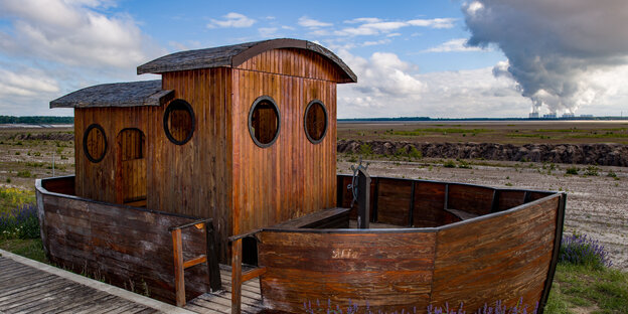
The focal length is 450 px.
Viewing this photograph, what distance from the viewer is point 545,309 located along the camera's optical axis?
6957 millimetres

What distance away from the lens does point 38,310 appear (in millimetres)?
5375

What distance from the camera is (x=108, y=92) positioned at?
912cm

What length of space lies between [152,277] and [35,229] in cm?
677

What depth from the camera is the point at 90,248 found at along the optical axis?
7301mm

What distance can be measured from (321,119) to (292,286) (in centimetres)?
425

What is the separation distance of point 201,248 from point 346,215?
327 cm

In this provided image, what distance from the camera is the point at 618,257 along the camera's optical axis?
10008 millimetres

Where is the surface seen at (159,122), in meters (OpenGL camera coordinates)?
(-2.45, 0.55, -7.11)

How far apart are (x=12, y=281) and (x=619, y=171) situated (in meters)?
32.4

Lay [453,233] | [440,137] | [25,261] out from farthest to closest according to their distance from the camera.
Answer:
1. [440,137]
2. [25,261]
3. [453,233]

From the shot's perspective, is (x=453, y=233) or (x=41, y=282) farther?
(x=41, y=282)

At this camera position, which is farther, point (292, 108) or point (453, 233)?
point (292, 108)

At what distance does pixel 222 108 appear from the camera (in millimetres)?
6281

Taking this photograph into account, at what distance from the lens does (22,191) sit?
18.4m

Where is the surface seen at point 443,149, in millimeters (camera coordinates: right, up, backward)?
(12403, 724, -43000)

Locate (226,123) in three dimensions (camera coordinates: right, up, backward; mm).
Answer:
(-1212, 469, -6242)

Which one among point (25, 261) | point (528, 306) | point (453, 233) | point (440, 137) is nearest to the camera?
point (453, 233)

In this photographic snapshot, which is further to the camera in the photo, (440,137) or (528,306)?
(440,137)

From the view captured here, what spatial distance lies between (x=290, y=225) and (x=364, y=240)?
2.61 m

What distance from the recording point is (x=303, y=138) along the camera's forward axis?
776 cm

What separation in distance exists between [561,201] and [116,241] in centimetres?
651

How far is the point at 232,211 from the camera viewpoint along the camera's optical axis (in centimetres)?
634
